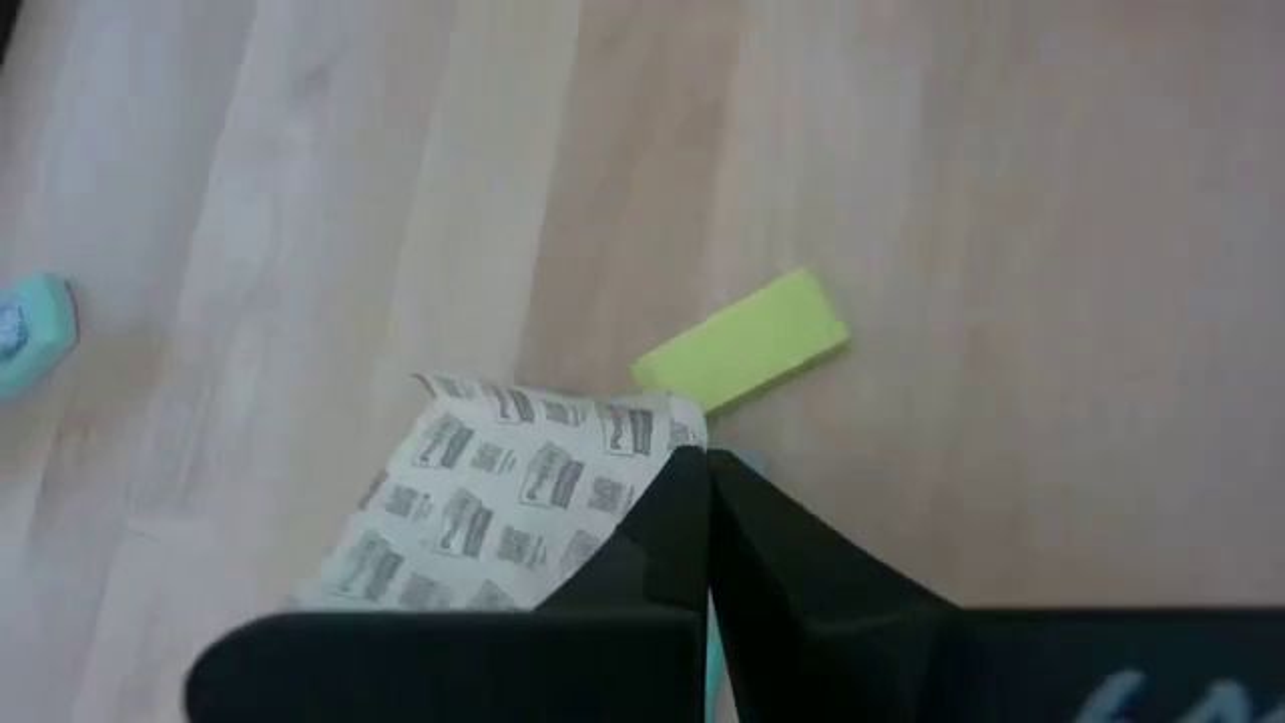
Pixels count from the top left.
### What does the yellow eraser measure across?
0.02 m

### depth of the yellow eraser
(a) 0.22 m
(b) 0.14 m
b

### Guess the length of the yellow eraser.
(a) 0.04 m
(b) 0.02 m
a

